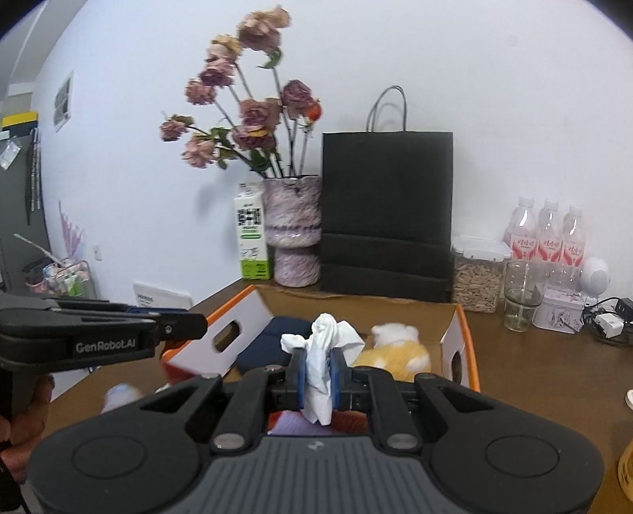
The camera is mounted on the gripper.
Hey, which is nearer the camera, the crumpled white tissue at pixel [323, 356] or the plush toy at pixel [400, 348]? Should be the crumpled white tissue.
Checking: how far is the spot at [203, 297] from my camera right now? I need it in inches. Estimated at 38.7 in.
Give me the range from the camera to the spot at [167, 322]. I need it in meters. It's about 0.166 m away.
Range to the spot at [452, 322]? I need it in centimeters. I'd estimate 39.0 cm.
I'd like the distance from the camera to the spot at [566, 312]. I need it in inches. 15.6 in.
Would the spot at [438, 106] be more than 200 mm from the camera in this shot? Yes.
